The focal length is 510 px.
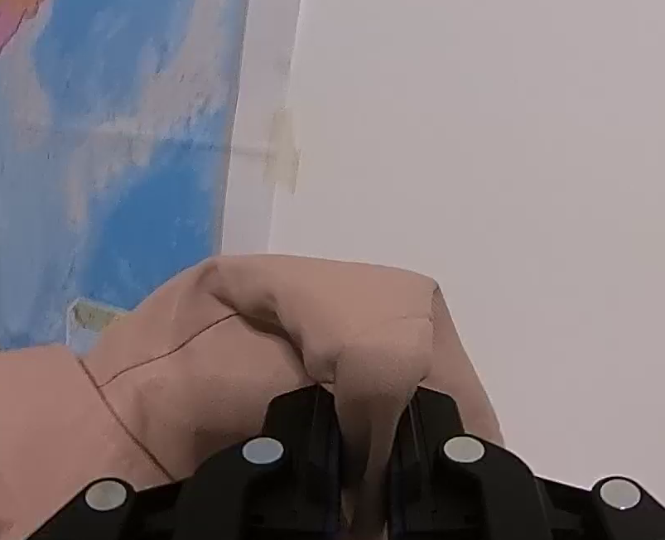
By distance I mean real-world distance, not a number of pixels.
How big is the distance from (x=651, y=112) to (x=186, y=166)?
0.293 meters

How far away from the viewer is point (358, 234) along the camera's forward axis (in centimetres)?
30.6

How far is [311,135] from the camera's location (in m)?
0.300

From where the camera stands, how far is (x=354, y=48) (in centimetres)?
28.3

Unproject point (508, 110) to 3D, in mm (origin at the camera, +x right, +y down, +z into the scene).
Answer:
(100, -90, 271)

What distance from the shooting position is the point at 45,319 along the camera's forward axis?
1.252ft

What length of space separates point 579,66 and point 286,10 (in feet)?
0.590

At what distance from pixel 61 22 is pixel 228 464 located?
383 millimetres

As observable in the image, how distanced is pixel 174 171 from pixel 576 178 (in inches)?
9.92

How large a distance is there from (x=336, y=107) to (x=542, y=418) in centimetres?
23.4

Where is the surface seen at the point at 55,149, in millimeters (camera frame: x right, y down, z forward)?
(-215, -88, 347)

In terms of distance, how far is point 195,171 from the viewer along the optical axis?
1.054 ft

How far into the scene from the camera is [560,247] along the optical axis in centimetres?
27.9

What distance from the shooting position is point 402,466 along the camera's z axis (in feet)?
0.264

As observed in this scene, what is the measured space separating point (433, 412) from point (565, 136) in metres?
0.231

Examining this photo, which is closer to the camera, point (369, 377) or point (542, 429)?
point (369, 377)

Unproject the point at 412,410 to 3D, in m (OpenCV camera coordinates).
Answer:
(0.015, 0.027, 0.094)

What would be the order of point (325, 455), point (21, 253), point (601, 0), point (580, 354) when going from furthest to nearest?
1. point (21, 253)
2. point (580, 354)
3. point (601, 0)
4. point (325, 455)

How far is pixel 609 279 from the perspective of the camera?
276 millimetres

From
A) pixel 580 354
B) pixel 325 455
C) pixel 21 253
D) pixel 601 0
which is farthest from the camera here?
pixel 21 253

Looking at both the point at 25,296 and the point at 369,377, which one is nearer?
the point at 369,377

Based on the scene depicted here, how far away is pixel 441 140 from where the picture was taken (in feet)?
0.929

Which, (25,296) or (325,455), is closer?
(325,455)
